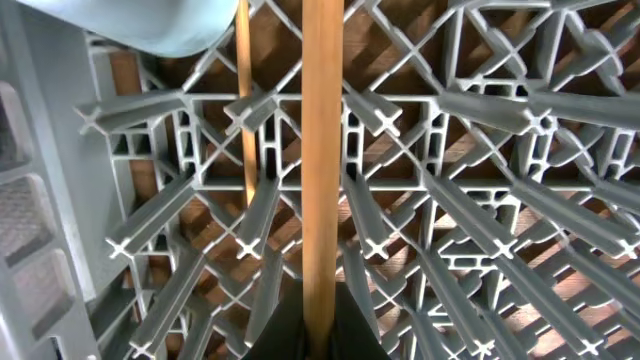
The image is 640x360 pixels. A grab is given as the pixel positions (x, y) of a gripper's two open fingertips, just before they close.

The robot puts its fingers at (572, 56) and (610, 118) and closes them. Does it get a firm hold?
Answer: No

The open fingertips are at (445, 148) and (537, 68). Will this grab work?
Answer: Yes

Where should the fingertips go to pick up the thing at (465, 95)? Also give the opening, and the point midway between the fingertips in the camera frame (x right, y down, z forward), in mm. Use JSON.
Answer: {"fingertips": [[481, 145], [498, 76]], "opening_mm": 31, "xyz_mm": [79, -31, 147]}

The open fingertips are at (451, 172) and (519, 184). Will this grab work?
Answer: No

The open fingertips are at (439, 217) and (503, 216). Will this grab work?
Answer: Yes

